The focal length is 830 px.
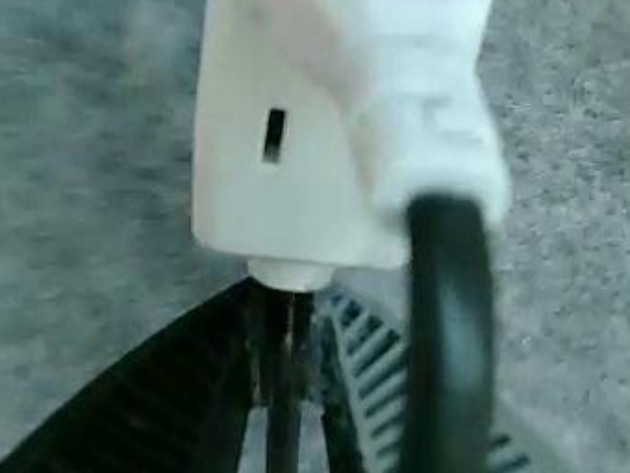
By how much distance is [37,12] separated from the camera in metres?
0.16

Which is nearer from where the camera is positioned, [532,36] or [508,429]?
[508,429]

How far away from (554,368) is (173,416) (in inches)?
3.47

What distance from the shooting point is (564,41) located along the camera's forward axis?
152mm

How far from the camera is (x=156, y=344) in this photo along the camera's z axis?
114 mm

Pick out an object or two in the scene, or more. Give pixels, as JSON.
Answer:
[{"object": "socket", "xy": [277, 56]}]

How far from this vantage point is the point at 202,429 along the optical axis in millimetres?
101

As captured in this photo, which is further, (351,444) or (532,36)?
(532,36)

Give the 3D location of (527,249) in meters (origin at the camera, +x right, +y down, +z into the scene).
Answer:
(0.041, 0.002, 0.161)

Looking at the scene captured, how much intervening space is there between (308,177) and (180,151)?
64mm

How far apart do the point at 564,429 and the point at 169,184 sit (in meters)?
0.09

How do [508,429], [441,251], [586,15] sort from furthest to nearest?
[586,15] > [508,429] > [441,251]

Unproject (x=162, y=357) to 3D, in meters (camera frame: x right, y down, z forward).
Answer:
(-0.020, 0.016, 0.111)

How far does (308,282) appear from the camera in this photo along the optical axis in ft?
0.38

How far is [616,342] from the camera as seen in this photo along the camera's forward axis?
0.522ft

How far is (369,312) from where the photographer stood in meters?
0.12

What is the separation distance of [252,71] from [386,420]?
1.79 inches

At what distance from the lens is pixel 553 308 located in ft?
0.53
